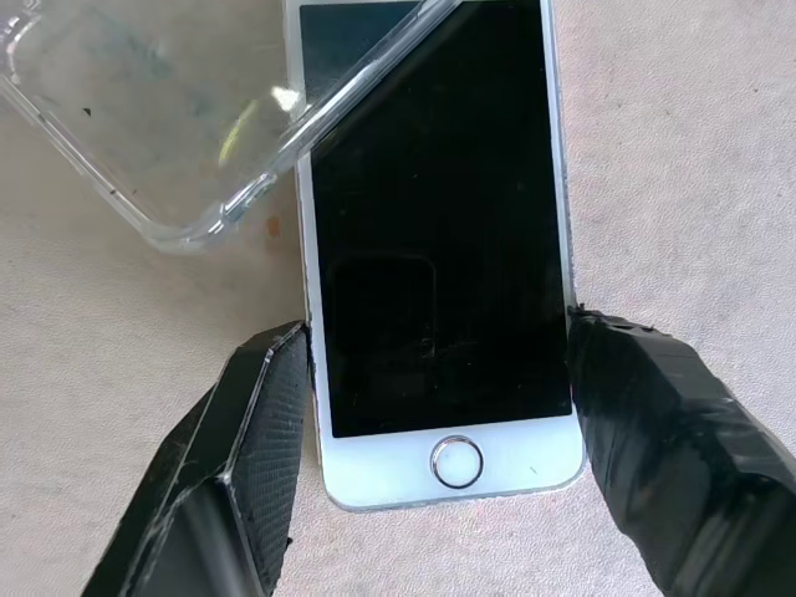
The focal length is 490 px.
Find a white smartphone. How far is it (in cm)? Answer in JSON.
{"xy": [435, 230], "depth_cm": 9.7}
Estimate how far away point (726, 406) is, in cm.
6.3
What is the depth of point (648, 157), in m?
0.111
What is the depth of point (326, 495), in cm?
10.6
